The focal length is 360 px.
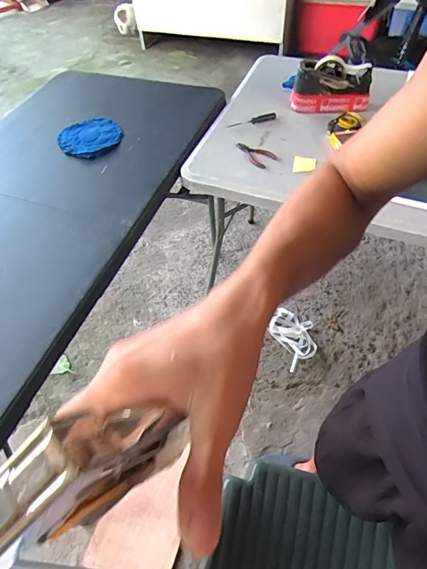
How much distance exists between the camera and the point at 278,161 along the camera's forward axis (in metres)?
0.872

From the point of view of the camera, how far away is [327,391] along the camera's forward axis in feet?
4.188

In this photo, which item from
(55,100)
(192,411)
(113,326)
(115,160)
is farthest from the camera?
(113,326)

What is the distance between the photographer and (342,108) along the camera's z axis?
994mm

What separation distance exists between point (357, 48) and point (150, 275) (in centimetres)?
142.8

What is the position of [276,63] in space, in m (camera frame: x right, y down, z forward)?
(0.205, -0.714, 1.160)

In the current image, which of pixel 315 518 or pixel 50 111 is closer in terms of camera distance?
pixel 315 518

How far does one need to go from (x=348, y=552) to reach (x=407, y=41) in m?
1.995

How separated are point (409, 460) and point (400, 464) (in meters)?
0.028

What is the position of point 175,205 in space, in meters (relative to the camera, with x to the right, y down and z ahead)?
(-0.193, -0.402, 1.833)

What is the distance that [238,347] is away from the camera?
0.190m

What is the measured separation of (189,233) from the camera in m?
1.762

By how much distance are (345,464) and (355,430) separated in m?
0.102

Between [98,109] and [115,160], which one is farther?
[98,109]

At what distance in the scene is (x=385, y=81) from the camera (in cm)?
107.4

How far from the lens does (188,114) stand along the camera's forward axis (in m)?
1.011

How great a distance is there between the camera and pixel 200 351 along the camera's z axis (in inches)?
7.22

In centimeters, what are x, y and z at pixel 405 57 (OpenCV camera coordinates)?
(89.5, -105.6, 167.0)

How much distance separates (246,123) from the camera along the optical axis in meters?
0.980

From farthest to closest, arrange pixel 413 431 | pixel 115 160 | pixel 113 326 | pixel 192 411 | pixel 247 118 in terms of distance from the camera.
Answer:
pixel 113 326, pixel 247 118, pixel 115 160, pixel 413 431, pixel 192 411

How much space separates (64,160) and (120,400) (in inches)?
34.19

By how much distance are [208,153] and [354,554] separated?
92.8 cm
